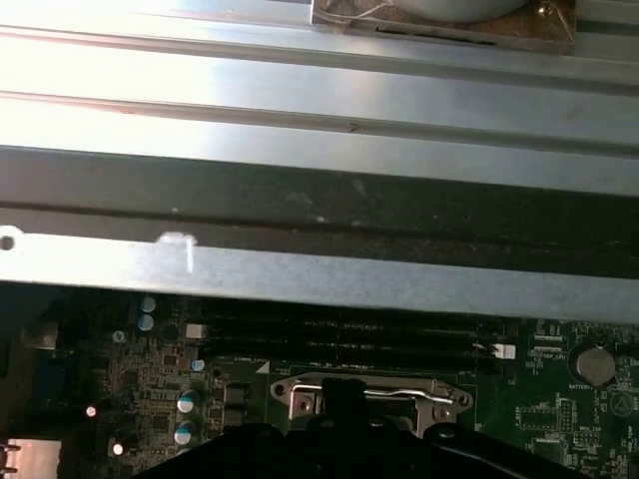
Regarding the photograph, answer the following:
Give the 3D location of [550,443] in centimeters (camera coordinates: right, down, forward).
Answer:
(12.0, 10.3, 20.2)

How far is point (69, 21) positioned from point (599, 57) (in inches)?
12.76

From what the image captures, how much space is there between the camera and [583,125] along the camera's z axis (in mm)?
240

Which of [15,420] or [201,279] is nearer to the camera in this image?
[201,279]

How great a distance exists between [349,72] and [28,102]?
0.19 meters

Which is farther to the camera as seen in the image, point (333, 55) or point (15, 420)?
point (333, 55)

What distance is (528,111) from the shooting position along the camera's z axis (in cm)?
24.0

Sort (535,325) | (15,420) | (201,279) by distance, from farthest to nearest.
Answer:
(535,325) → (15,420) → (201,279)

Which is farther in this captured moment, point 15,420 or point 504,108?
point 504,108

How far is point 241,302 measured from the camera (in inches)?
7.82

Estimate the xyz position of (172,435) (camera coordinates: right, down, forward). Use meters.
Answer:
(-0.072, 0.095, 0.195)

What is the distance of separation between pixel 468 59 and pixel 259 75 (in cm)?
12.8

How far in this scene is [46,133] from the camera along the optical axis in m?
0.23

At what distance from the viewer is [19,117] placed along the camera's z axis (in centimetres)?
22.8

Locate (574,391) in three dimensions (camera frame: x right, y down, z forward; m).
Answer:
(0.134, 0.077, 0.204)

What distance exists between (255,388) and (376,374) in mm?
62

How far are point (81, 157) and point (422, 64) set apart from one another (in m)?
0.23

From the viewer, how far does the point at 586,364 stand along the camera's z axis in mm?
201

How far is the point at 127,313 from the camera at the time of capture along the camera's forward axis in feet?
0.65

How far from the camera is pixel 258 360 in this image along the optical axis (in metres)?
0.20

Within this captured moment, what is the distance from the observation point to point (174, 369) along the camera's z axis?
19.7 cm

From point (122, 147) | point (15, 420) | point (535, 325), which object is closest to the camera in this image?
point (15, 420)

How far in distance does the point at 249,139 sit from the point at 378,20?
103mm
